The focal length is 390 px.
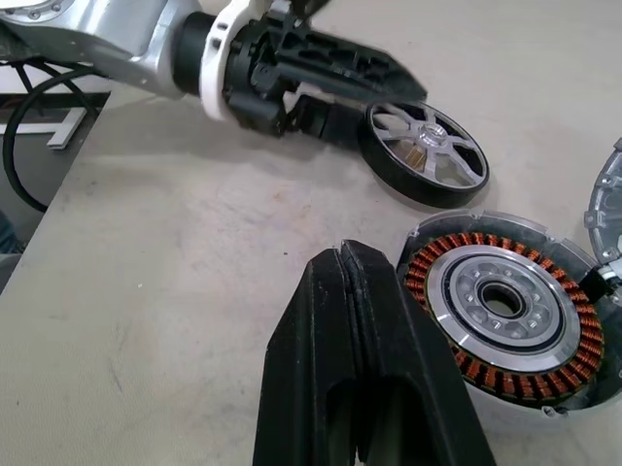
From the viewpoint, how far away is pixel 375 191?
9.10 inches

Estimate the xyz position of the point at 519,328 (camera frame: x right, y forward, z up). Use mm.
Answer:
(81, 141, -36)

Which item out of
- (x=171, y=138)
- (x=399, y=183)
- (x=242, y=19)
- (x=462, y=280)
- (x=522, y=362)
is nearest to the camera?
(x=522, y=362)

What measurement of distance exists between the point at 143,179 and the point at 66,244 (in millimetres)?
61

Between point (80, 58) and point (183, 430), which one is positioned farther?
point (80, 58)

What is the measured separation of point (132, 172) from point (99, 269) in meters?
0.080

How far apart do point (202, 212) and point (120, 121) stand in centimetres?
12.9

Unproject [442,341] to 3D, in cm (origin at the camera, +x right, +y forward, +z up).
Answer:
(2.4, 6.5, -1.9)

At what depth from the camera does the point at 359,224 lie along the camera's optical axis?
21.3 centimetres

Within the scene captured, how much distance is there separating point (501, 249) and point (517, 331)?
0.041 metres

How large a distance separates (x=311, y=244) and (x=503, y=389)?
0.360ft

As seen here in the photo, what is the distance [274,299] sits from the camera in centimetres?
18.0

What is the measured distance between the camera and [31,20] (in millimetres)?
181

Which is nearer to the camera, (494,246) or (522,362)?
(522,362)

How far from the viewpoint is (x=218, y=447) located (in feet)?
0.448

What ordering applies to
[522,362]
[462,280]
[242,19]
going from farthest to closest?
[242,19] → [462,280] → [522,362]

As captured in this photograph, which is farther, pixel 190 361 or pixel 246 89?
pixel 246 89

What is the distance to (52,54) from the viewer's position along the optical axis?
0.205 metres

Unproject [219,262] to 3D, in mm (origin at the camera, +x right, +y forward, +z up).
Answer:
(-44, 195, -16)

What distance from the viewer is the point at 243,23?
0.187 m

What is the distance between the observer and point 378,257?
0.084 metres

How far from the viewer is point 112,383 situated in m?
0.153

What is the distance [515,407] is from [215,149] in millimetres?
224
